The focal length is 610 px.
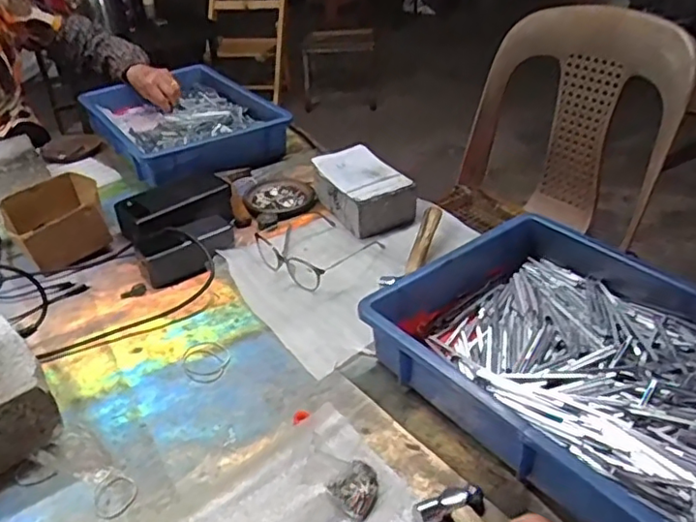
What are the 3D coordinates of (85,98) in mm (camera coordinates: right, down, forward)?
(-518, -321, 1173)

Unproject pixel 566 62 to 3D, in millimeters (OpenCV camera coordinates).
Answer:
(358, -326, 1020)

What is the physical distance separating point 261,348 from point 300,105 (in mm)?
2019

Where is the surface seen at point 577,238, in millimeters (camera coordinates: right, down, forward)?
(263, -26, 720)

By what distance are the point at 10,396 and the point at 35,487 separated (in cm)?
8.7

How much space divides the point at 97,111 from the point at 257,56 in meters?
1.297

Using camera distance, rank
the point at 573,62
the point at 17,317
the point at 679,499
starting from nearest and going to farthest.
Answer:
the point at 679,499 < the point at 17,317 < the point at 573,62

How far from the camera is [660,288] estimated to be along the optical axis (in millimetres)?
648

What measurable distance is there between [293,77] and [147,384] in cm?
201.1

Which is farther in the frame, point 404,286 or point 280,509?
point 404,286

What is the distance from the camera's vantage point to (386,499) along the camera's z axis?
1.749 ft

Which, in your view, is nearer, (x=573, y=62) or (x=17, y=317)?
(x=17, y=317)

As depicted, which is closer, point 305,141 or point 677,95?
point 677,95

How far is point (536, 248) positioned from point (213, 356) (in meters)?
0.396

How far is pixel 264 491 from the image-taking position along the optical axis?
537 millimetres

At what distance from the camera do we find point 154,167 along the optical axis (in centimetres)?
95.1

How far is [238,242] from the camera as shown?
0.848m

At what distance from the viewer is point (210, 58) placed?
7.455ft

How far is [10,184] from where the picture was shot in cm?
97.2

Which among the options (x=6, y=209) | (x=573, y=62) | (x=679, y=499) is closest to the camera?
(x=679, y=499)

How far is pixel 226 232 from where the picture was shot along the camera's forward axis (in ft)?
2.709

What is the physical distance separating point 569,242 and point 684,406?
0.751 feet

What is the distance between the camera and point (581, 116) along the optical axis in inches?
41.75
